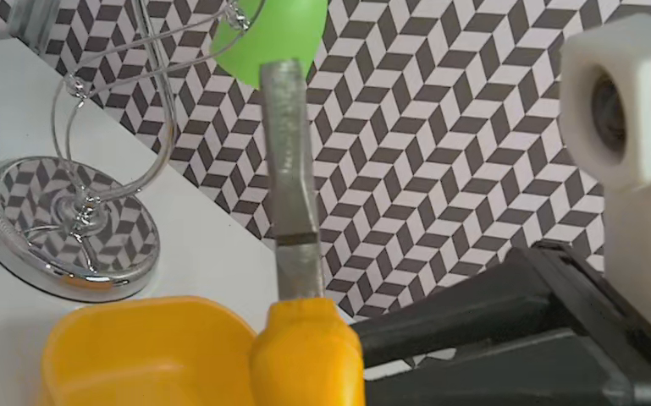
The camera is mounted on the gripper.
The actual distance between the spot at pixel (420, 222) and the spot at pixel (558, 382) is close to five hundred fifteen millimetres.
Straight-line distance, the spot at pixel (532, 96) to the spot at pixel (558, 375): four hundred eighty-six millimetres.
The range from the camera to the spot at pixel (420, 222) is six hundred forty-six millimetres.
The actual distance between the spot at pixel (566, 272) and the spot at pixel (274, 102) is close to one hundred eleven millimetres.
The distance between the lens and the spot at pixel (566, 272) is one hundred seventy-seven millimetres.
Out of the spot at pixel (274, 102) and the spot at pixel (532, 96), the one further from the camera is the spot at pixel (532, 96).
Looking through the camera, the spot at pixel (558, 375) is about one hundred thirty-six millimetres away.
